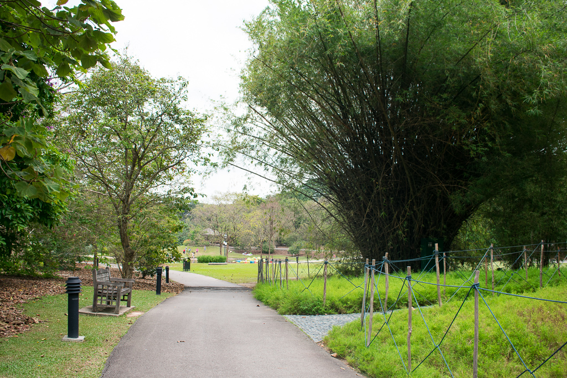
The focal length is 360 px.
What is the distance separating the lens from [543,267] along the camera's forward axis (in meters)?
7.14

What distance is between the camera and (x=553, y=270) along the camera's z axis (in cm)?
658

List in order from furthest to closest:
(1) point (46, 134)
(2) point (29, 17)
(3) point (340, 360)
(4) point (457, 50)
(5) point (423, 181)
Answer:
1. (5) point (423, 181)
2. (4) point (457, 50)
3. (1) point (46, 134)
4. (3) point (340, 360)
5. (2) point (29, 17)

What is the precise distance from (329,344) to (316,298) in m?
2.46

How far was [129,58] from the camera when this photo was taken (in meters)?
10.3

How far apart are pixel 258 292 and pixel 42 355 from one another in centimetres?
615

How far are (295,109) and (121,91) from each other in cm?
465

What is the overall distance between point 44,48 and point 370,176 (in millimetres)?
7329

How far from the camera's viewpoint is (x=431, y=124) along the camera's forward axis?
7648 mm

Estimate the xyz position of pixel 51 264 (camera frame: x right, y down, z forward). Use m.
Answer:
(-6.32, 2.05, 9.91)

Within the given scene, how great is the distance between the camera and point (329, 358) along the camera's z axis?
414 cm

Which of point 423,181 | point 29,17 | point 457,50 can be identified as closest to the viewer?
point 29,17

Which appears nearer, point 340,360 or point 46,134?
point 340,360

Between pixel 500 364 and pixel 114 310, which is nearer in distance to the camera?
pixel 500 364

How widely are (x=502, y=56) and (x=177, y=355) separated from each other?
265 inches

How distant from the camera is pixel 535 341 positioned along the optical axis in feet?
11.4

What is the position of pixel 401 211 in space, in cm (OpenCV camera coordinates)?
(282, 54, 872)

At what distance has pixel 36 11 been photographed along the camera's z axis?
295cm

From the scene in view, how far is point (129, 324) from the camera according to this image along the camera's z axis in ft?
18.9

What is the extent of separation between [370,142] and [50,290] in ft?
27.7

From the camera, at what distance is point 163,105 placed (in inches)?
386

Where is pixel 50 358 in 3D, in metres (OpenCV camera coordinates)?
(-2.38, 1.73, 3.72)

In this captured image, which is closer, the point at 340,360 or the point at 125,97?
the point at 340,360
